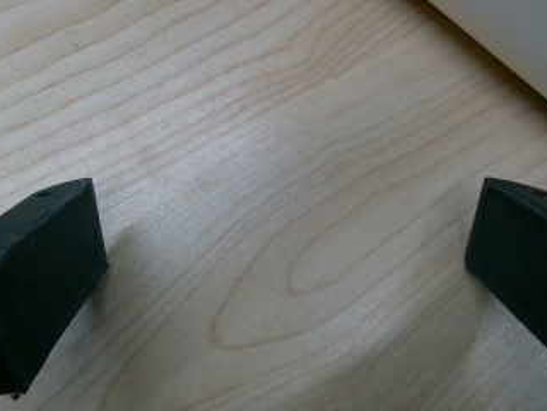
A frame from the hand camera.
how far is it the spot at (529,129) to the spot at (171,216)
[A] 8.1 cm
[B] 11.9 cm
[B] 11.9 cm
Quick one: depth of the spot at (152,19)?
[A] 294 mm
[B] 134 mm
[B] 134 mm
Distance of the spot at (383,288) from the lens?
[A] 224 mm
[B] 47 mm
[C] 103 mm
[C] 103 mm
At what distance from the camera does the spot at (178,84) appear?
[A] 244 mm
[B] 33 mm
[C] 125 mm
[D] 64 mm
[C] 125 mm
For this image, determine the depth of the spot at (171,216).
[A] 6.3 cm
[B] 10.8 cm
[B] 10.8 cm
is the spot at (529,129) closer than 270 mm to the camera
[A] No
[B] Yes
[B] Yes
